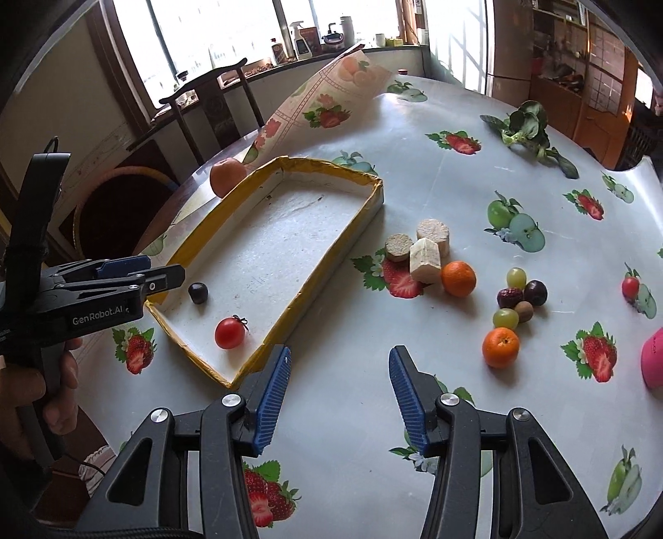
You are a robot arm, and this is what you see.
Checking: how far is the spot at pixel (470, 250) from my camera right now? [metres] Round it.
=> Approximately 0.27 metres.
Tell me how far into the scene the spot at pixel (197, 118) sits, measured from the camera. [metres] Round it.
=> Approximately 0.90 metres.
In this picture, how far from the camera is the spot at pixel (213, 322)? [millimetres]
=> Approximately 267 millimetres.
